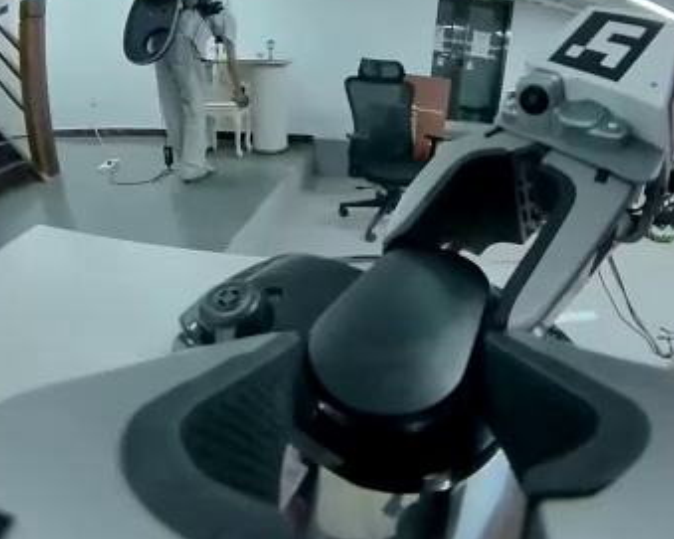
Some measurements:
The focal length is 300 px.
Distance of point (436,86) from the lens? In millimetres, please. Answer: 2116 mm
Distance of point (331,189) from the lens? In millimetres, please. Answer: 2412 mm
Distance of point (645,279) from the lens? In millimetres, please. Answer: 1345 mm
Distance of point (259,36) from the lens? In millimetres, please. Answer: 2127 mm
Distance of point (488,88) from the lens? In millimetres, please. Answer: 3886 mm
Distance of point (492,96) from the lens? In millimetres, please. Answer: 3953 mm
